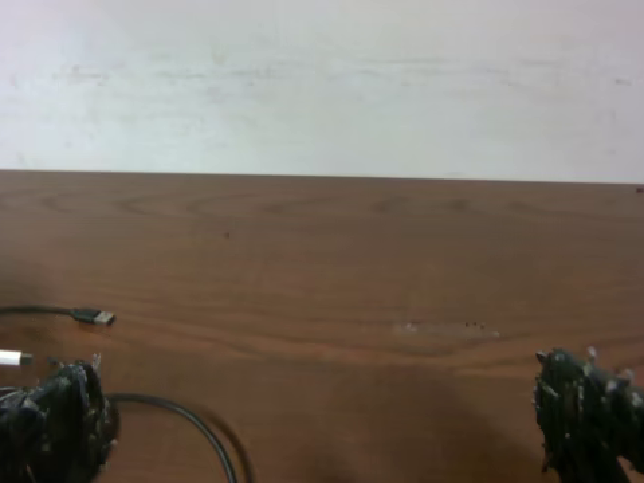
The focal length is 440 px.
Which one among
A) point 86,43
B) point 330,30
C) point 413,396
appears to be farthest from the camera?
point 86,43

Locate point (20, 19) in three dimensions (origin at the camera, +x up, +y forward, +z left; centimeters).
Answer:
(29.3, 55.8, 39.8)

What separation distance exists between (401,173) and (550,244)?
0.22 metres

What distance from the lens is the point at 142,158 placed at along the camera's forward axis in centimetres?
63.6

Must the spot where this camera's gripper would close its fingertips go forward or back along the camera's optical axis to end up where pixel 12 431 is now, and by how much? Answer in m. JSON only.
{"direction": "back", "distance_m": 0.027}

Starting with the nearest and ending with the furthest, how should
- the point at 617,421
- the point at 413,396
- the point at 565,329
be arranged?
1. the point at 617,421
2. the point at 413,396
3. the point at 565,329

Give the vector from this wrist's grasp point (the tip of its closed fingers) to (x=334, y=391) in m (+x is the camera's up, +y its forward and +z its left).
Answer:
(-0.069, 0.206, -0.011)

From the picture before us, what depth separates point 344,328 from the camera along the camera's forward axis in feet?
1.16

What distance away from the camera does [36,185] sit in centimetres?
62.0

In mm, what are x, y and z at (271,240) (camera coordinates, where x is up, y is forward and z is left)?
(1, 474, 55)

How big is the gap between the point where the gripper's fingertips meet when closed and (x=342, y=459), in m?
0.19

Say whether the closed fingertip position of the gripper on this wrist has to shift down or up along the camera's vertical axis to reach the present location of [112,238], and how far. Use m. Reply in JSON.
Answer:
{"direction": "up", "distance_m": 0.038}

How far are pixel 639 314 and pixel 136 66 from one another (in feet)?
2.04

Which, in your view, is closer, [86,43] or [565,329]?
[565,329]

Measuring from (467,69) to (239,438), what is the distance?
476 millimetres

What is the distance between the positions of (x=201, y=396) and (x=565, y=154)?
52.2 centimetres

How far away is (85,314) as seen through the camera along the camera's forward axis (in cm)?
36.7

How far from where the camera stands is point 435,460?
256 mm

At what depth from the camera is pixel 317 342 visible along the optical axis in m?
0.34

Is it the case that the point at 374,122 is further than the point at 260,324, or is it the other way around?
the point at 374,122

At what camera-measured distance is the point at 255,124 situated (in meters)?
0.59

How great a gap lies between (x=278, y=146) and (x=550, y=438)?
55.4cm

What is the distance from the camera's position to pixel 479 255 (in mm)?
439

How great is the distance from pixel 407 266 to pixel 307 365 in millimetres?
155

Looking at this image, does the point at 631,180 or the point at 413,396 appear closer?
the point at 413,396

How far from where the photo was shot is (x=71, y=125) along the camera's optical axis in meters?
0.62

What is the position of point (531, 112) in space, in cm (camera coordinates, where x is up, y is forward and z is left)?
(16.0, 54.1, -25.9)
